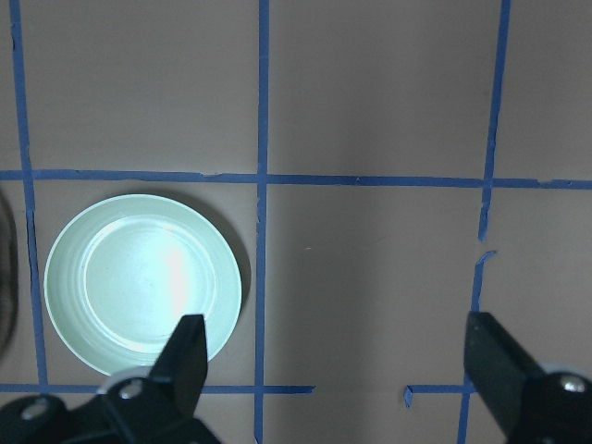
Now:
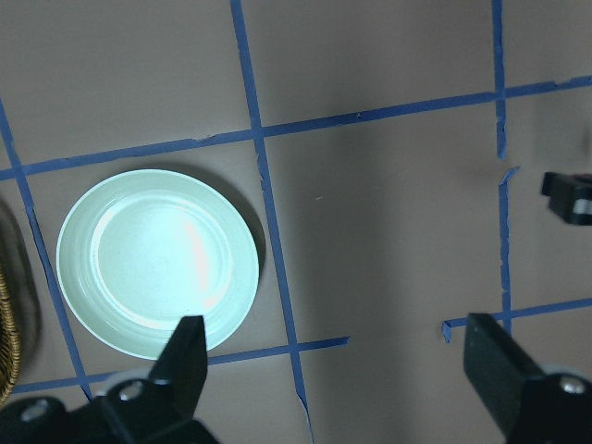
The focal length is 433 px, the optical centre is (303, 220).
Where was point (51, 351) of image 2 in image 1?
[18, 354]
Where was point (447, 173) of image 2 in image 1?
[430, 245]
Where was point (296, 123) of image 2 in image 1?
[299, 176]
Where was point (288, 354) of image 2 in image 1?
[252, 395]
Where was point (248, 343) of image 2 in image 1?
[215, 377]
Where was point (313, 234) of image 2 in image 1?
[297, 281]
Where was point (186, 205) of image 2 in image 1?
[182, 234]
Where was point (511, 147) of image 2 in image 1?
[491, 232]
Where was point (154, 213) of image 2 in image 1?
[150, 236]
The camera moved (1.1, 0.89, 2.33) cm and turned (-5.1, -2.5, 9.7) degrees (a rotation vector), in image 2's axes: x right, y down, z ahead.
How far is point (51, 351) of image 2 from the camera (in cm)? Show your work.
Match in image 1: (18, 354)
Lens distortion: small
Without the rotation = (18, 354) rotated by (5.1, 2.5, -9.7) degrees = (73, 352)
Shift in x = 73 - 51 = 22 px
Pixels from centre = 73 - 303 = -230 px
Depth = (focal length * move right - pixels from centre * move ahead) / shift = (433 * 1.1 - (-230) * 2.33) / 22 = (476.3 - (-535.9)) / 22 = 1012.2 / 22 = 46.0 cm
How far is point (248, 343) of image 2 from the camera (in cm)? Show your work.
Match in image 1: (215, 377)
Lens distortion: small
Without the rotation = (215, 377) rotated by (5.1, 2.5, -9.7) degrees = (260, 344)
Shift in x = 260 - 248 = 12 px
Pixels from centre = 260 - 303 = -43 px
Depth = (focal length * move right - pixels from centre * move ahead) / shift = (433 * 1.1 - (-43) * 2.33) / 12 = (476.3 - (-100.19)) / 12 = 576.49 / 12 = 48.0 cm
